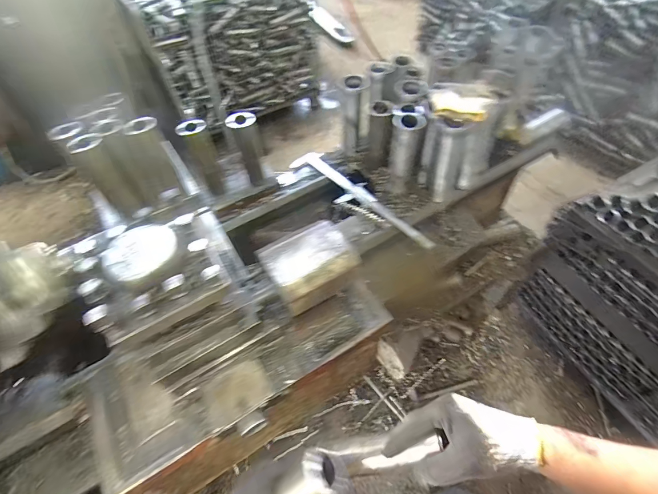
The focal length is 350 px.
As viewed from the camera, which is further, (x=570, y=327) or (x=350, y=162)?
(x=570, y=327)

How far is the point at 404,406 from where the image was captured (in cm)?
129.2

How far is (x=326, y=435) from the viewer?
1.282 metres

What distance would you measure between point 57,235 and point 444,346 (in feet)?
7.424

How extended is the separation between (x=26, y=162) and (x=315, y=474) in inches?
102.03

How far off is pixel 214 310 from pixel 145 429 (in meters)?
0.205

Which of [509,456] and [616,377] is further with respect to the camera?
[616,377]

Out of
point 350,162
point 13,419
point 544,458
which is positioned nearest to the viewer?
point 544,458

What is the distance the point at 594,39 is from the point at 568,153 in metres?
0.630

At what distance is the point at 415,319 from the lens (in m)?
0.972

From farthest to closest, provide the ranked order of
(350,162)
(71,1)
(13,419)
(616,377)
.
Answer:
(71,1) → (616,377) → (350,162) → (13,419)

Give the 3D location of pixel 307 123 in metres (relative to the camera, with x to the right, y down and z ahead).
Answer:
(-0.155, -0.892, 2.523)

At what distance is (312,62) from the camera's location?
2210mm

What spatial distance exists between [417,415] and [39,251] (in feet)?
1.858

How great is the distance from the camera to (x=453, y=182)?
756 mm

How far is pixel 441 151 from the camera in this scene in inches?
27.57

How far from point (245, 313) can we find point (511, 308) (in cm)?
132.2

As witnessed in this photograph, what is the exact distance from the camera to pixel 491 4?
2013 mm

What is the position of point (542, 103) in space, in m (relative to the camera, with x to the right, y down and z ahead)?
(1.205, -0.811, 1.976)

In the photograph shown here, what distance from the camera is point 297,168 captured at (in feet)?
2.851

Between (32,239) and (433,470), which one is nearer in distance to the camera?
(433,470)

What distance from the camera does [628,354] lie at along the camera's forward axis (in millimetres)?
1044

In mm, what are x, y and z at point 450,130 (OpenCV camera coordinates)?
(228, -219, 658)
